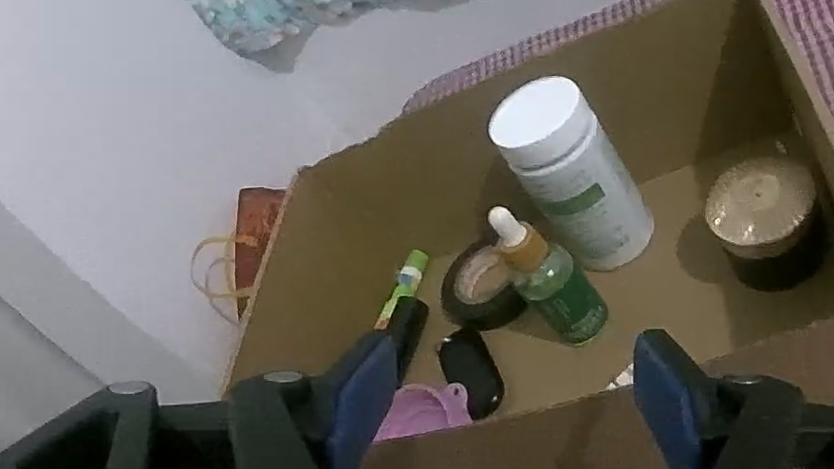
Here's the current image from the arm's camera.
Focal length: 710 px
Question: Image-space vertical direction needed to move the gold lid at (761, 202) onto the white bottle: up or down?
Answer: Up.

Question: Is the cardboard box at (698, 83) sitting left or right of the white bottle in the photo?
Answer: Right.

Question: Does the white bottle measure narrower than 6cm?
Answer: Yes.

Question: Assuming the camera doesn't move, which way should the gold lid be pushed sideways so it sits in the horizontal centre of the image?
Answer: Left.

